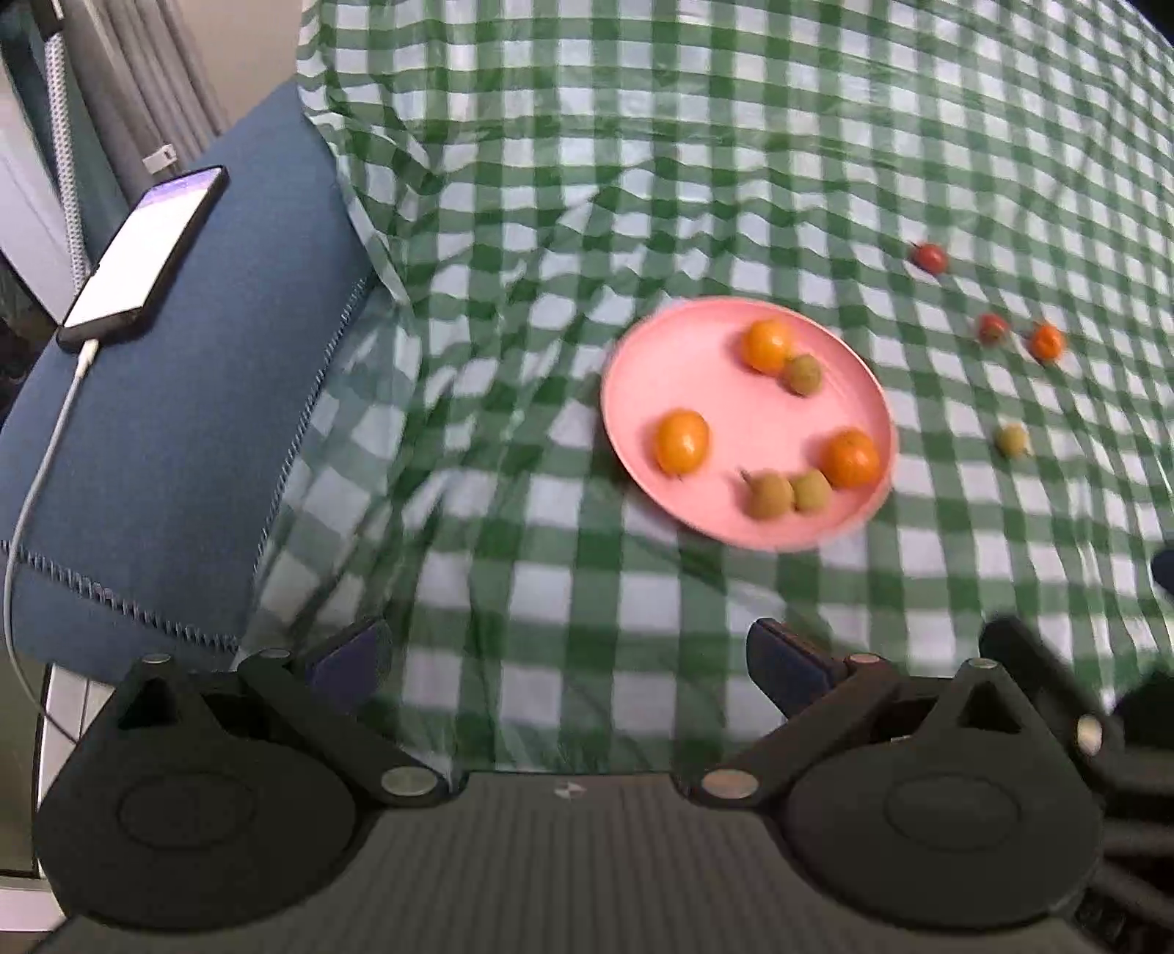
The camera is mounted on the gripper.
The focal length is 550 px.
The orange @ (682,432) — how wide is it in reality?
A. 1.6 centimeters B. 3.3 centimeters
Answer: B.
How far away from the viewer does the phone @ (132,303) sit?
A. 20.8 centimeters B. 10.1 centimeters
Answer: A.
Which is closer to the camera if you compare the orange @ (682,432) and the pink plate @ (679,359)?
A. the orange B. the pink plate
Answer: A.
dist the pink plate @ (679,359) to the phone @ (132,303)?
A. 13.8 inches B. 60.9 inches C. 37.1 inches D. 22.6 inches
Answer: A.
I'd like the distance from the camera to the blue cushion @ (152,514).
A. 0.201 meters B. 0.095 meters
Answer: A.
